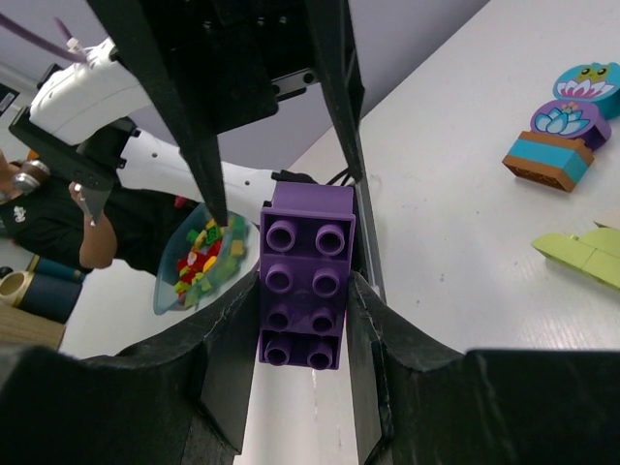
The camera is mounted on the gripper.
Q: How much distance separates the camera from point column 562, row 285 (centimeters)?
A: 33.0 cm
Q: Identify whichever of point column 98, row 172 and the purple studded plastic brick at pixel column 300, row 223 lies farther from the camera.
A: point column 98, row 172
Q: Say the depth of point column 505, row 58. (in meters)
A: 0.494 m
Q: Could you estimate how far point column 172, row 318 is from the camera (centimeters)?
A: 103.2 cm
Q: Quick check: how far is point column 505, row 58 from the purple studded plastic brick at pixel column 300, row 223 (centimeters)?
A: 49.4 cm
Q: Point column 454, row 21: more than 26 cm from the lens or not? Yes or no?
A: yes
